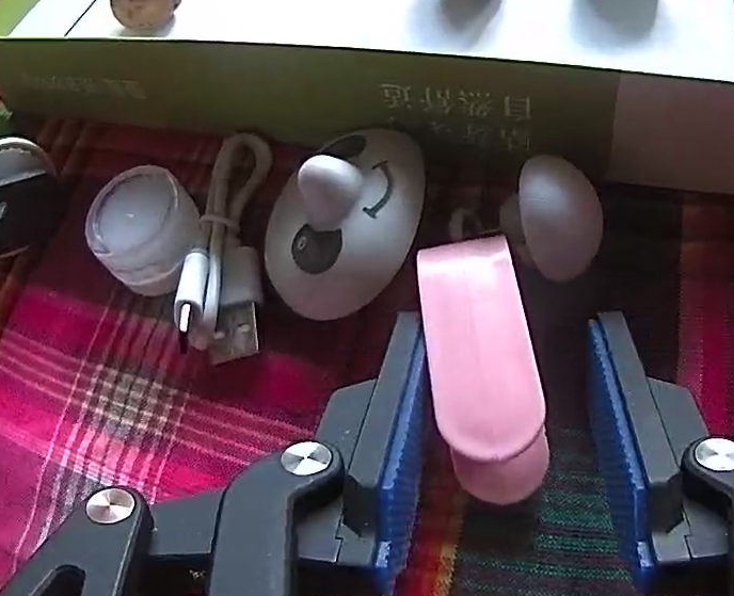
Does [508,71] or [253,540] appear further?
[508,71]

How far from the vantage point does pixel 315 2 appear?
0.197 meters

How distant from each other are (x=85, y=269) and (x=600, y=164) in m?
0.133

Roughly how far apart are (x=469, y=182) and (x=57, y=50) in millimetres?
121

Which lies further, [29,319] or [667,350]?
[29,319]

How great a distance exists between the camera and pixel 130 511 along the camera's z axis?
0.078 meters

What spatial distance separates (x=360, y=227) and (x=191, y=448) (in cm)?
6.0

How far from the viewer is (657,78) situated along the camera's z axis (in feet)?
0.356

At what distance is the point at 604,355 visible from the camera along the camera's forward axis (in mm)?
103

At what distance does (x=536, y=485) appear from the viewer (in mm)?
104

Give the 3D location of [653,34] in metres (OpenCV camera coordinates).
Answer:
(0.079, -0.072, 0.159)

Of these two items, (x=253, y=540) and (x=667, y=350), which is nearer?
(x=253, y=540)

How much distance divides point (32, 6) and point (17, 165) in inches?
3.28

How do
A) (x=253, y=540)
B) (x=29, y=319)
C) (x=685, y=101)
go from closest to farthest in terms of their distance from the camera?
(x=253, y=540)
(x=685, y=101)
(x=29, y=319)

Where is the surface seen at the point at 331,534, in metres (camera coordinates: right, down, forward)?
(-0.005, 0.030, 0.079)

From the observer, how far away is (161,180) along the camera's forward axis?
15.0 centimetres

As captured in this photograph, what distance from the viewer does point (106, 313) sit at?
0.158 metres

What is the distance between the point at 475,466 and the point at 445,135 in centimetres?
7.6

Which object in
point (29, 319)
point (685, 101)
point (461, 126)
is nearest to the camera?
point (685, 101)

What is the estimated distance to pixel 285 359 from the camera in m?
0.141

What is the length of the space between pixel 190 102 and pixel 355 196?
0.064 metres

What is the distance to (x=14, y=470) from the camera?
0.142m

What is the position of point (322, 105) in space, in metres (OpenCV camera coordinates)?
(-0.011, -0.044, 0.146)
